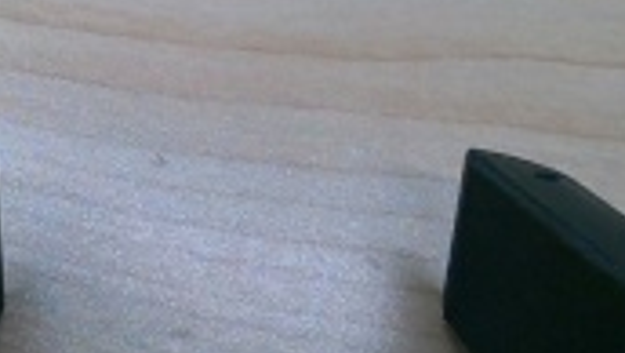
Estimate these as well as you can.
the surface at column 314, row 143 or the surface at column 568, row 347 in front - the surface at column 568, row 347
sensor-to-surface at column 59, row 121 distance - 0.115 metres
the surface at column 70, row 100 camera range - 0.117 metres
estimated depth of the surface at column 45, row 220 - 0.107 metres
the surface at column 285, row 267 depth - 0.110 metres
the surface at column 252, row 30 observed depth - 0.130 metres
